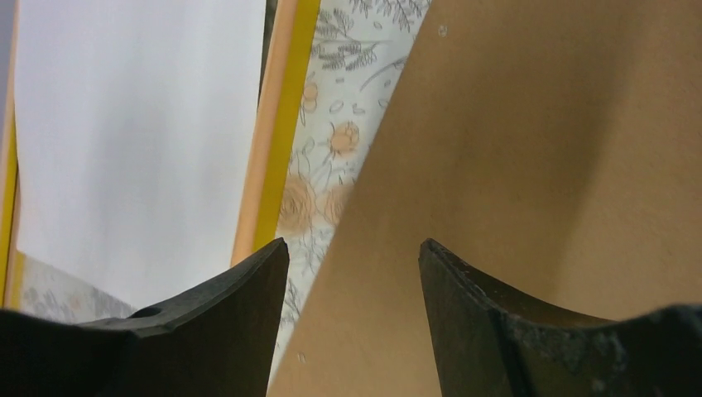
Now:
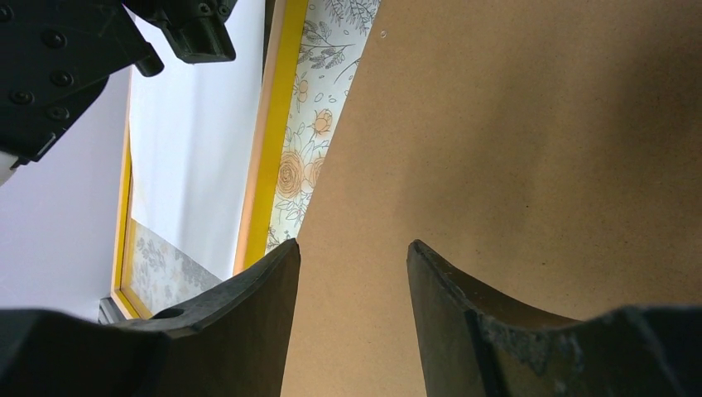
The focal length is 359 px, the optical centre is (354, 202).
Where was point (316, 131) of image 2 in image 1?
[334, 151]
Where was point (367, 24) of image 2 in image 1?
[412, 17]
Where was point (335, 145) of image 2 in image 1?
[370, 170]
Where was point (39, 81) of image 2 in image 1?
moved
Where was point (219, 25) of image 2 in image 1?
moved
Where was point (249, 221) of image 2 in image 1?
hidden
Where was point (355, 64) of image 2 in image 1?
[395, 66]
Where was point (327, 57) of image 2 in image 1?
[348, 55]
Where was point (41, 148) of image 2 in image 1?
moved
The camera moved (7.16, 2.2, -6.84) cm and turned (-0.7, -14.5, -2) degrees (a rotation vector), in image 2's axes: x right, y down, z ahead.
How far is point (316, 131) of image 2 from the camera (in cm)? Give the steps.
Match in image 1: (334, 151)
Lens distortion: small
With the camera's turn undone = (334, 151) rotated by (0.7, 14.5, 2) degrees = (428, 146)
Disparity in x = 428 - 316 = 112 px
Pixels from centre = 428 - 354 = 74 px
Depth = (focal length · move right - pixels from centre · move ahead) / disparity = (359 · 7.16 - 74 · (-6.84)) / 112 = (2570.44 - (-506.16)) / 112 = 3076.6 / 112 = 27.5 cm
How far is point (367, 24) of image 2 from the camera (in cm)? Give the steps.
Match in image 1: (412, 17)
Lens distortion: small
With the camera's turn undone = (412, 17) rotated by (0.7, 14.5, 2) degrees = (520, 0)
Disparity in x = 520 - 367 = 153 px
Pixels from centre = 520 - 354 = 166 px
Depth = (focal length · move right - pixels from centre · move ahead) / disparity = (359 · 7.16 - 166 · (-6.84)) / 153 = (2570.44 - (-1135.44)) / 153 = 3705.88 / 153 = 24.2 cm
